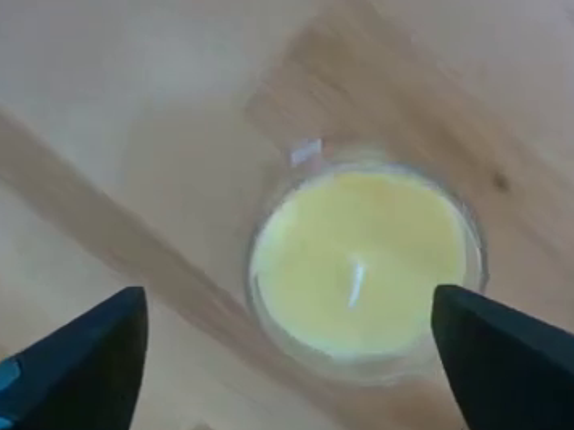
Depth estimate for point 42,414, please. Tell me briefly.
Approximately 0.060 meters.
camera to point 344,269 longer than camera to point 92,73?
Nope.
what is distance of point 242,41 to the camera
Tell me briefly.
About 0.141 meters from the camera.
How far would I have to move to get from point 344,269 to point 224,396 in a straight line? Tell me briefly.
About 0.078 meters.
